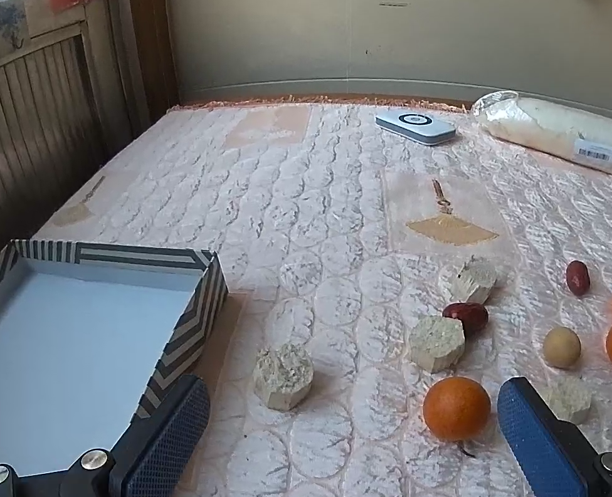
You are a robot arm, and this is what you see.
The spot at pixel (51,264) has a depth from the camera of 287 mm.
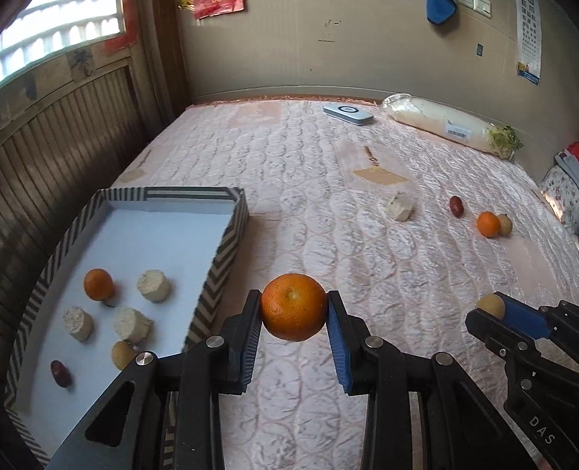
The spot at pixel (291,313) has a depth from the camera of 100 mm.
